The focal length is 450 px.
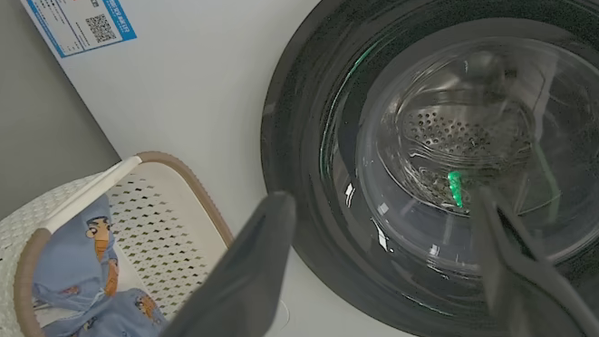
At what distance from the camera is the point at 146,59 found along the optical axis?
0.48 meters

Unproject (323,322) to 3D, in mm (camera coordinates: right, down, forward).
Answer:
(38, 218, 663)

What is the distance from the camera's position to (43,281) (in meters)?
0.42

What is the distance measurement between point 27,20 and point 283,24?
11.65 inches

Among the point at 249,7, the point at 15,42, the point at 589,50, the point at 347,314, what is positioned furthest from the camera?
the point at 347,314

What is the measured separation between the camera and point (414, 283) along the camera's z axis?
1.720 ft

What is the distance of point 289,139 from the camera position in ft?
1.48

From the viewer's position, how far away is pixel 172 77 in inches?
19.19

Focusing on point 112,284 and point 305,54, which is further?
point 112,284

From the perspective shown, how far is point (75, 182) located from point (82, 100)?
12.6cm

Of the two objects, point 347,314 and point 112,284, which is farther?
point 347,314

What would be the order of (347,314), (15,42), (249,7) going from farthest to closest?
1. (347,314)
2. (15,42)
3. (249,7)

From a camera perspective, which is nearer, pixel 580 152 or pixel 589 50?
pixel 589 50

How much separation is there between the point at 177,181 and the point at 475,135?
32.9 centimetres

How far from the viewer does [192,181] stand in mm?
521

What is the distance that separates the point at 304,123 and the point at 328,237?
0.460 feet

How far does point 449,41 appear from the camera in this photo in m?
0.37

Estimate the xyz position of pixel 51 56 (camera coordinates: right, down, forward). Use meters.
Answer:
(-0.272, -0.126, 0.546)

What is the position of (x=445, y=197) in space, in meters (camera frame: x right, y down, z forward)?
(0.175, 0.037, 0.524)

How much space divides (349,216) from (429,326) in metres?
0.17

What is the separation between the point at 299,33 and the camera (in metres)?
0.39

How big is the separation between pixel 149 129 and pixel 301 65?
217 millimetres

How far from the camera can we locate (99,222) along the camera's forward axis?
46.7 centimetres
